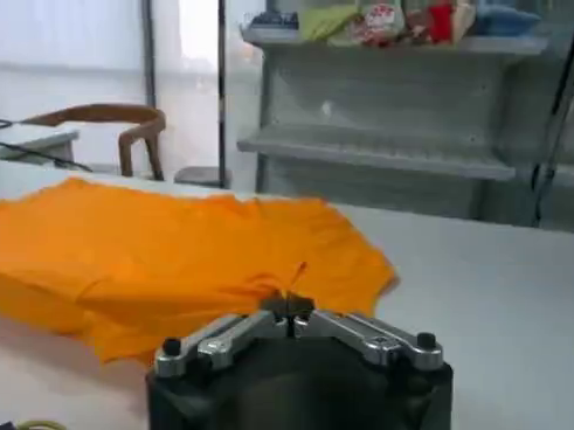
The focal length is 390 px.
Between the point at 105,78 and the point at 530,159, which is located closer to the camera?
the point at 530,159

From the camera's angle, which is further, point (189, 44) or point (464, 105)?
point (189, 44)

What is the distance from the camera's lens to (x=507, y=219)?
1248mm

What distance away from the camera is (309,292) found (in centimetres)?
38.7

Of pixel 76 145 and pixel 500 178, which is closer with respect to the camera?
pixel 500 178

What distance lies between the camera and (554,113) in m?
1.03

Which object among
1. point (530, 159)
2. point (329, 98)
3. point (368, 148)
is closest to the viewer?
point (530, 159)

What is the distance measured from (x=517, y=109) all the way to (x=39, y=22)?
236.2 centimetres

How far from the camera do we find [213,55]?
6.195 feet

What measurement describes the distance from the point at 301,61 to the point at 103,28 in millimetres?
1151

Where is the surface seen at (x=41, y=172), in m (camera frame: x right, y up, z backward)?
(-0.472, 0.082, -0.728)

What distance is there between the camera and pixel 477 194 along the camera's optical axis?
155.1 centimetres

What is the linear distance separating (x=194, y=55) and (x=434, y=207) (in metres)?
1.34

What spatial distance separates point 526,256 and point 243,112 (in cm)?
109.6

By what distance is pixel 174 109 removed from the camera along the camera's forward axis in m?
2.04

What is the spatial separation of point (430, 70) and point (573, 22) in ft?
1.72

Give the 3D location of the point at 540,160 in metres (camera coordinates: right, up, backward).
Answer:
(0.696, 0.148, -1.076)

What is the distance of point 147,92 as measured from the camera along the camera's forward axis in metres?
2.04

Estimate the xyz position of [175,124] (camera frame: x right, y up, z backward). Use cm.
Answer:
(-59.6, 48.3, -206.6)

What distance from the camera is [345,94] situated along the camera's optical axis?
157.3cm

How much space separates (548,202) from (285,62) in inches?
42.09

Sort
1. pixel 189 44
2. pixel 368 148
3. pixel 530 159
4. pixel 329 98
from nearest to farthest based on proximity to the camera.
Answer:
1. pixel 530 159
2. pixel 368 148
3. pixel 329 98
4. pixel 189 44

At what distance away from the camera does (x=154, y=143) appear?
5.654 ft
